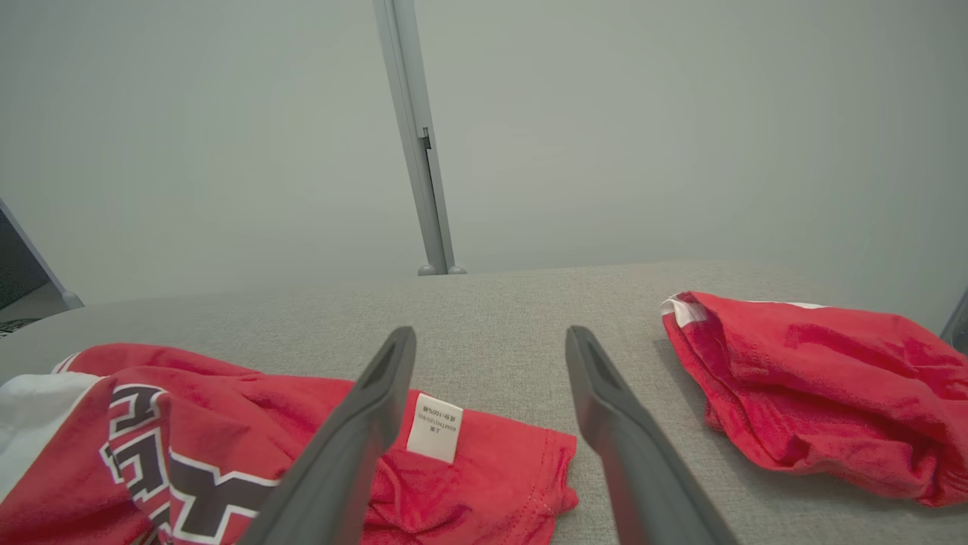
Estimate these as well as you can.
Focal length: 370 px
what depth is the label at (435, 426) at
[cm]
Somewhere near 19 cm.
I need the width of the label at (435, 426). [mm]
Probably around 24 mm.
